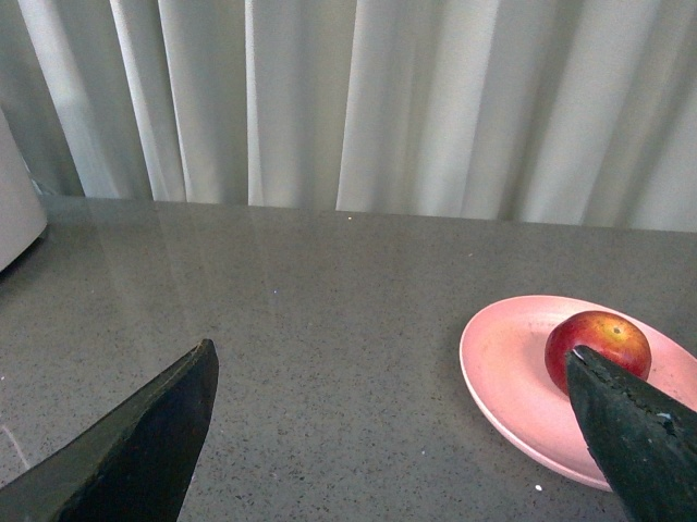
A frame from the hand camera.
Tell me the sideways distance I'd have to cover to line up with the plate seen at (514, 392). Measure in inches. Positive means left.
-5.7
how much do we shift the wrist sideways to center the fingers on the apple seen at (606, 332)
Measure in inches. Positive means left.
-8.2
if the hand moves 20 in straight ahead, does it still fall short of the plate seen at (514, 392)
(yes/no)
no
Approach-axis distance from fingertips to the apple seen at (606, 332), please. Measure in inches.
8.2
